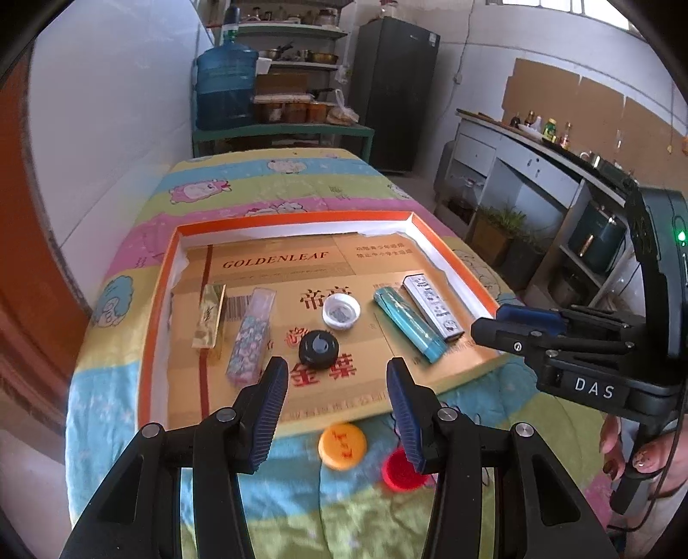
The cartoon-print quilt at pixel (275, 180) appears at a camera distance of 45 cm.
When the tall dark fridge at pixel (394, 92) and point (409, 231) are compared by distance to the camera, the closer is point (409, 231).
Point (319, 502) lies at roughly 12 cm from the camera.
Seen from the camera, point (164, 194) lies at a depth of 39 cm.
Checking point (330, 231) against point (180, 159), the one with less depth is point (330, 231).
